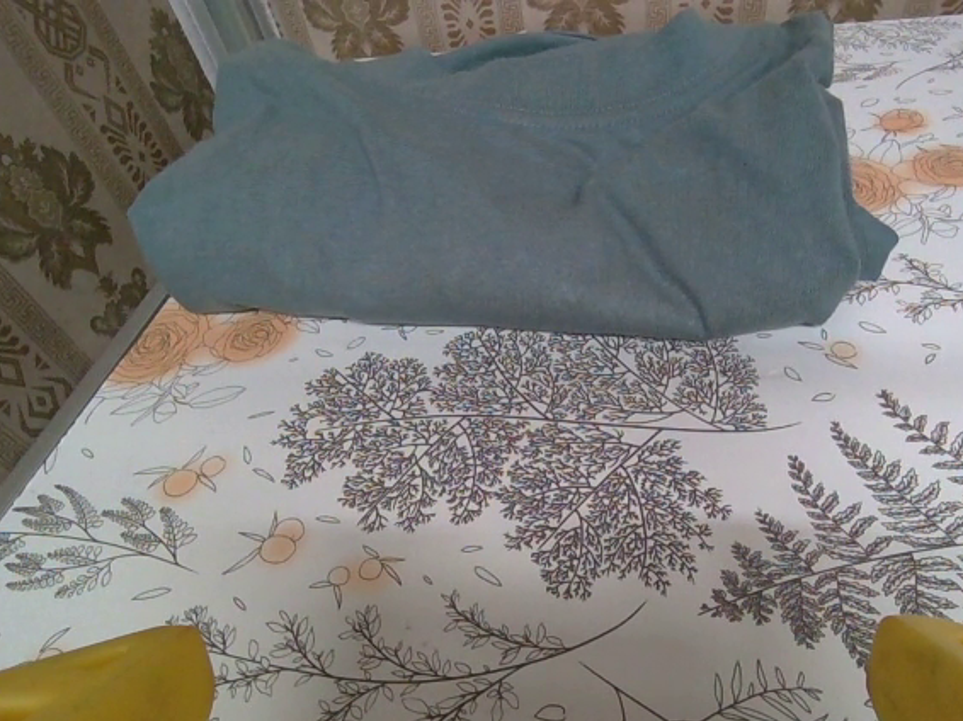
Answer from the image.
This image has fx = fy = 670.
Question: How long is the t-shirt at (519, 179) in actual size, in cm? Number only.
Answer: 24.3

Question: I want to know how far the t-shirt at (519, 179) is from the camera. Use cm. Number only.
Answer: 22.5

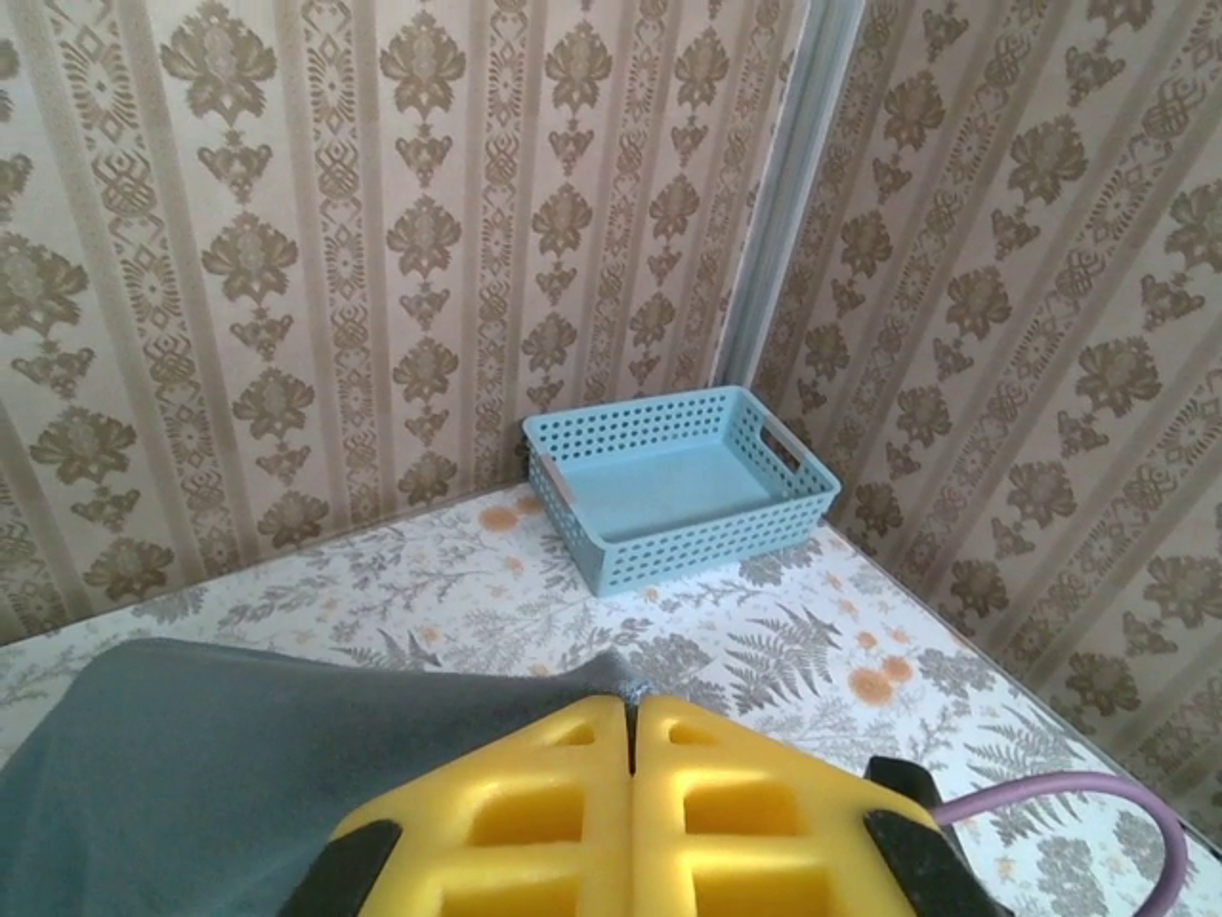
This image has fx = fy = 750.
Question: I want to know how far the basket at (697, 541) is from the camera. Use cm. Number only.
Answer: 74.3

